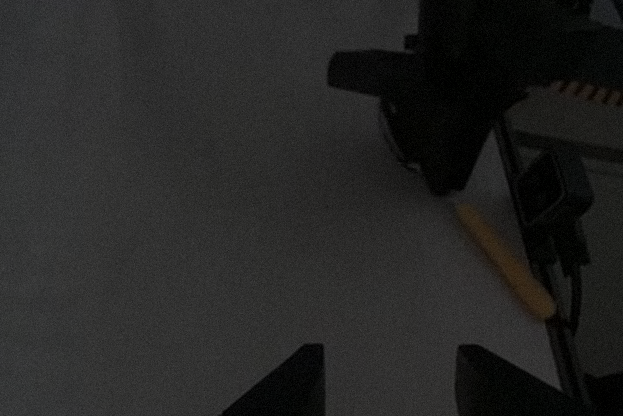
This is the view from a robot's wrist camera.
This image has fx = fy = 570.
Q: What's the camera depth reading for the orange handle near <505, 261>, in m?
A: 0.396
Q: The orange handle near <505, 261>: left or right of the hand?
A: right
